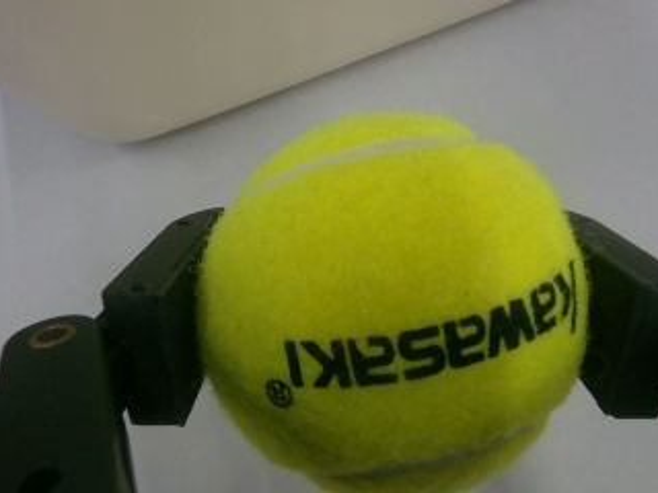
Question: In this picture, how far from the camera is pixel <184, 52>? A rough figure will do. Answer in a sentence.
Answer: I'd estimate 13 centimetres.

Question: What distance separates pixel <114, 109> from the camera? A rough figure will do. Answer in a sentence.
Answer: Pixel <114, 109> sits about 15 centimetres away.

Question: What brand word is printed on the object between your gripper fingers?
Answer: Kawasaki

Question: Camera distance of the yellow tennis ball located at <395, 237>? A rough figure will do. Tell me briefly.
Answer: Maybe 6 centimetres.

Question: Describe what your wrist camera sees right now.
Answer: A fuzzy yellow tennis ball with upside-down black lettering sits between two dark gripper fingers. Behind it is a plain pale surface, and part of a smooth cream-coloured object shows at the top left.

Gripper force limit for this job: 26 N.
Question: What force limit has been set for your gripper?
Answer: The gripper force limit is 26 N.

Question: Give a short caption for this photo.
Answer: Tennis ball between dark gripper fingers

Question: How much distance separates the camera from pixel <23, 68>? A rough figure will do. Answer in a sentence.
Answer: It's roughly 12 centimetres from the lens.

